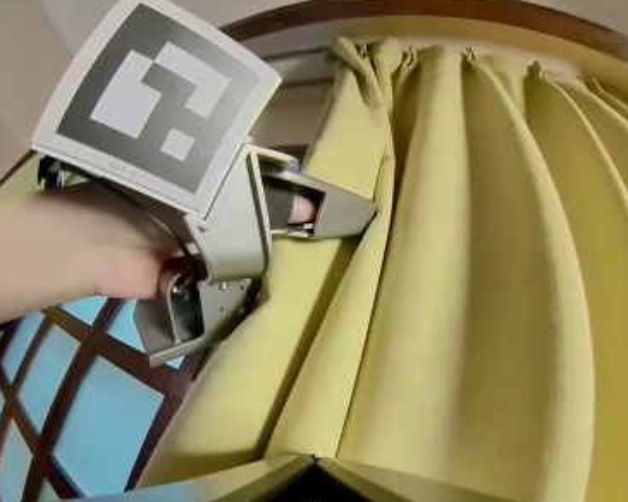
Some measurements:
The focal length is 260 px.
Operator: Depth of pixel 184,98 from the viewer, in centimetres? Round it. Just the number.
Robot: 8
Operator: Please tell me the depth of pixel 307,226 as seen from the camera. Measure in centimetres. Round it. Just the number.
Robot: 15
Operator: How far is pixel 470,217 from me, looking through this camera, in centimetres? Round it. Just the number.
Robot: 17
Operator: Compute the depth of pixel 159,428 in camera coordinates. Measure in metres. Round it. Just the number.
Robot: 0.28
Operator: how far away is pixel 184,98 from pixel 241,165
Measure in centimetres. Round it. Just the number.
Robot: 3
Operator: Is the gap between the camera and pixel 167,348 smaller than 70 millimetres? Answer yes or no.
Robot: no
